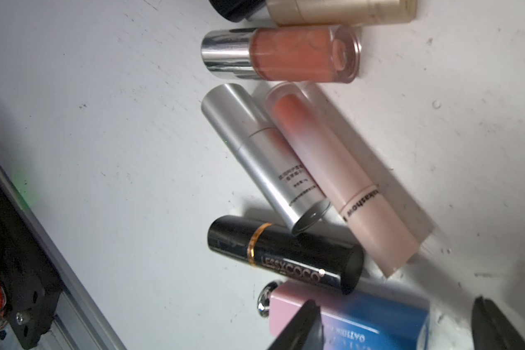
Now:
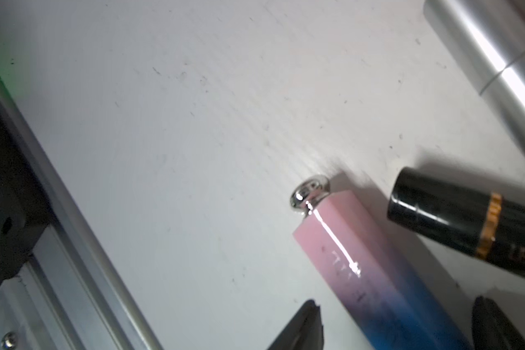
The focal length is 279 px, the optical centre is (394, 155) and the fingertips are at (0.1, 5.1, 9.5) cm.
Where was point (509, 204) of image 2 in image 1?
[265, 230]
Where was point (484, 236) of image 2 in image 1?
[249, 253]
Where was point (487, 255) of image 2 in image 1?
[254, 263]
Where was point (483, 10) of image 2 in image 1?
[228, 114]
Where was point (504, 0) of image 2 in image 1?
[243, 105]
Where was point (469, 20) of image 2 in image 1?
[221, 121]
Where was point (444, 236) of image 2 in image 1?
[235, 255]
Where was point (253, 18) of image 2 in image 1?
[147, 129]
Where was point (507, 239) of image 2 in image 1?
[258, 253]
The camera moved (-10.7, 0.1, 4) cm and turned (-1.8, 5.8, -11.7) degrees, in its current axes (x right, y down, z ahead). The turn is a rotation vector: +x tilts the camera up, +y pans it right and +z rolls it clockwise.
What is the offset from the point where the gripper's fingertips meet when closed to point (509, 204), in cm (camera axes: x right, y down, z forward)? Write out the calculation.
Match in image 1: (265, 230)
Lens distortion: small
Without the rotation = (265, 230) rotated by (1.8, -5.8, 11.7) degrees = (217, 193)
Parallax in x = 217 − 509 = -292 px
Pixels from centre = 217 − 394 = -177 px
Depth = (focal length × move right − pixels from centre × move ahead) ÷ parallax = (279 × (-10.7) − (-177) × 4) ÷ (-292) = (-2985.3 − (-708)) ÷ (-292) = -2277.3 ÷ (-292) = 7.8 cm
Right of the camera = (x − centre x) × depth ÷ focal length = (509 − 394) × 7.8 ÷ 279 = 3.2 cm
Down from the camera = (y − centre y) × depth ÷ focal length = (204 − 155) × 7.8 ÷ 279 = 1.4 cm
Offset = (right, down, depth) − fingertips = (3.2, 1.4, 7.8) − (0.1, 5.1, 9.5) = (3.1, -3.7, -1.7) cm
Would the fingertips close on that exact spot? no
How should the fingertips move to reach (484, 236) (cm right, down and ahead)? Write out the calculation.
Match in image 1: (249, 253)
Lens distortion: small
Without the rotation = (249, 253) rotated by (1.8, -5.8, 11.7) degrees = (195, 213)
Parallax in x = 195 − 484 = -289 px
Pixels from centre = 195 − 394 = -199 px
Depth = (focal length × move right − pixels from centre × move ahead) ÷ parallax = (279 × (-10.7) − (-199) × 4) ÷ (-289) = (-2985.3 − (-796)) ÷ (-289) = -2189.3 ÷ (-289) = 7.6 cm
Right of the camera = (x − centre x) × depth ÷ focal length = (484 − 394) × 7.6 ÷ 279 = 2.5 cm
Down from the camera = (y − centre y) × depth ÷ focal length = (236 − 155) × 7.6 ÷ 279 = 2.2 cm
Offset = (right, down, depth) − fingertips = (2.5, 2.2, 7.6) − (0.1, 5.1, 9.5) = (2.4, -2.9, -1.9) cm
Would the fingertips close on that exact spot? no
